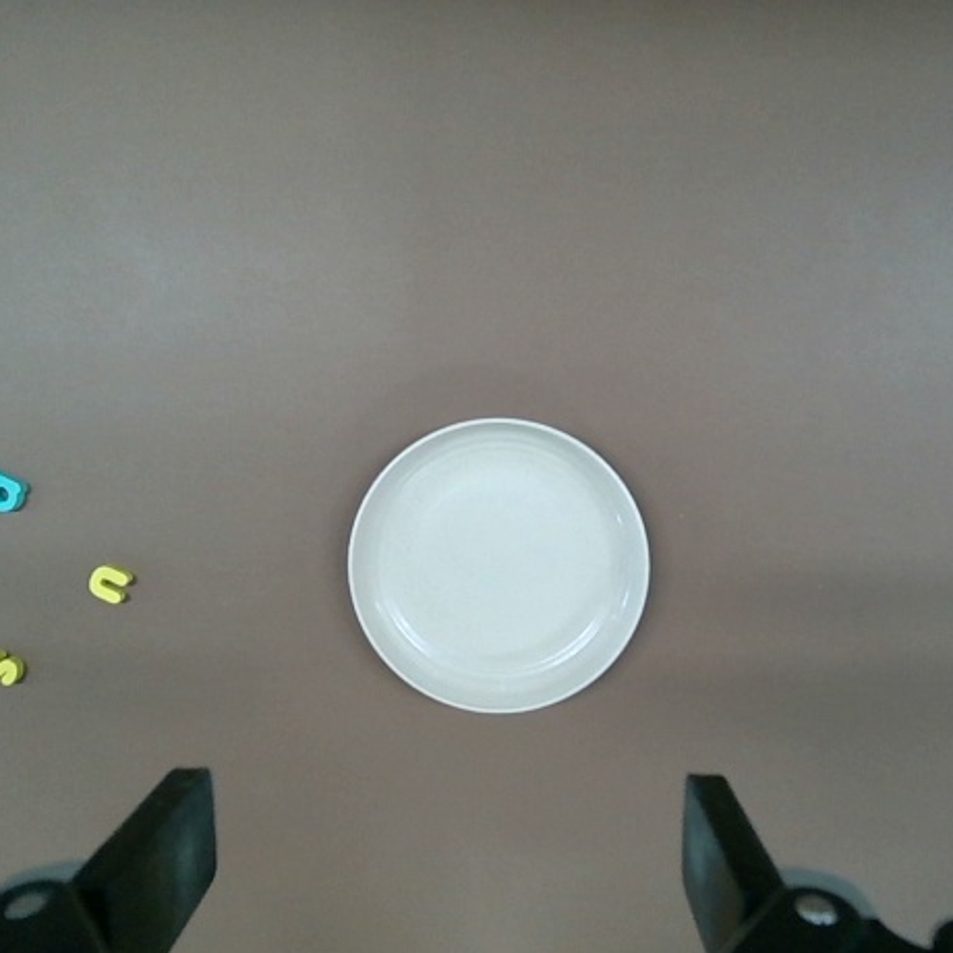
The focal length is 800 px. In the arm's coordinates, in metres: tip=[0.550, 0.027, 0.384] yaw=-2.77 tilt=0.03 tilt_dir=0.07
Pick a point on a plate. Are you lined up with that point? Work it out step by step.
Plate: pixel (496, 554)
Spot straight below the gripper: (503, 528)
Error right in the image ≈ -0.005 m
Error up in the image ≈ -0.017 m
Image right, in the arm's axes = (cos(yaw), sin(yaw)) = (cos(-2.77), sin(-2.77)) = (-0.932, -0.363)
Image up, in the arm's axes = (-sin(yaw), cos(yaw)) = (0.363, -0.932)
Move = error right × image right + error up × image up = -0.005 × (-0.932, -0.363) + (-0.017) × (0.363, -0.932) = (-0.002, 0.018) m
Goal = tip + move = (0.550, 0.027) + (-0.002, 0.018) = (0.548, 0.045) m
Distance to move = √((-0.002)² + 0.018²) = 0.018 m
Lined up (within 0.02 m)? 0.018 < 0.02, so yes
